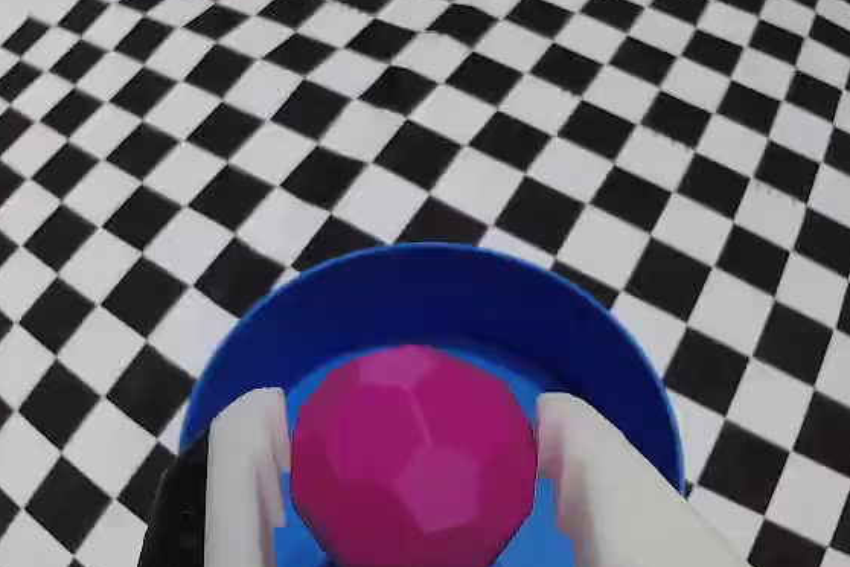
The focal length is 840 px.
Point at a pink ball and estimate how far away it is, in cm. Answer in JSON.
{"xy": [415, 454], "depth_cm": 11.1}
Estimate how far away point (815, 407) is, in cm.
20.5
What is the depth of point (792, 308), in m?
0.221
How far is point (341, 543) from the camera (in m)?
0.116
